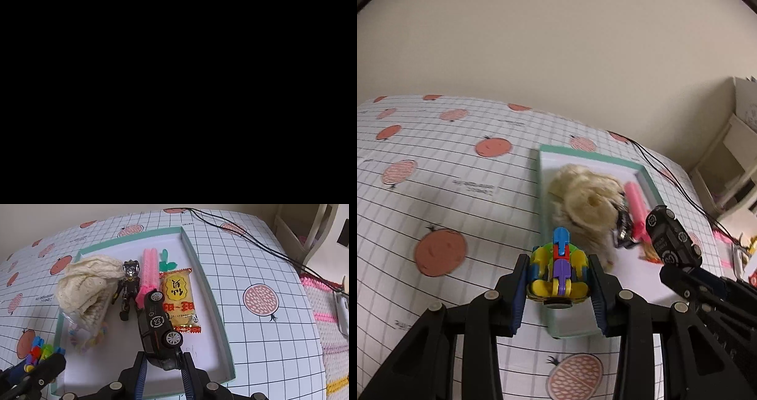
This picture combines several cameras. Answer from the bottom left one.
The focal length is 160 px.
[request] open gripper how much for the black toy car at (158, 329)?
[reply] 1 inch.
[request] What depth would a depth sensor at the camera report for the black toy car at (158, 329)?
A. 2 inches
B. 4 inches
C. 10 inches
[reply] B
